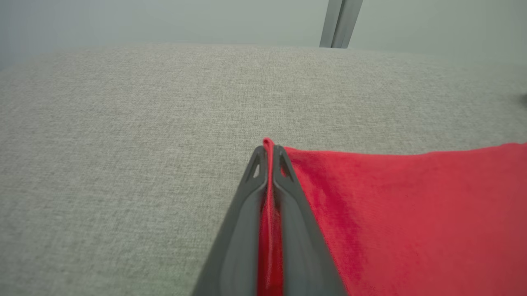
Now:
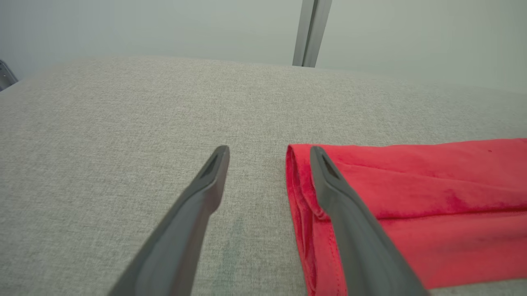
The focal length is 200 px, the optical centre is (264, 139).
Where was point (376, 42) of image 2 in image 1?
[431, 10]
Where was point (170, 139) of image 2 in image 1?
[154, 235]
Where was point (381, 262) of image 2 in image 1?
on the gripper
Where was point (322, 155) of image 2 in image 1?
moved
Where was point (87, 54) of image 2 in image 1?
[72, 42]
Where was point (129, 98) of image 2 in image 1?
[90, 130]
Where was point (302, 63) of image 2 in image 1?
[333, 40]
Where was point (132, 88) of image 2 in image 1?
[98, 108]
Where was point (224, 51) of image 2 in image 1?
[235, 29]
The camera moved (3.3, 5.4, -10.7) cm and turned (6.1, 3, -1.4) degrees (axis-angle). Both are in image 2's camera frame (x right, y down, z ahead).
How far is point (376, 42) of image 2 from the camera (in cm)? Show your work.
Same point in image 1: (431, 10)
Lens distortion: too large to triangulate
Depth by eye ≈ 61.2 cm
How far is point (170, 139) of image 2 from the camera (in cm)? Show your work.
Same point in image 1: (154, 235)
Lens distortion: small
Without the rotation = (154, 235) rotated by (-6.1, -3, 1.4) degrees = (130, 263)
Shift in y = 263 - 139 = 124 px
Pixels from centre = 263 - 139 = 124 px
Depth = (focal length × move down - pixels from centre × move ahead) / shift = (200 × 5.4 - 124 × (-10.7)) / 124 = (1080 - (-1326.8)) / 124 = 2406.8 / 124 = 19.4 cm
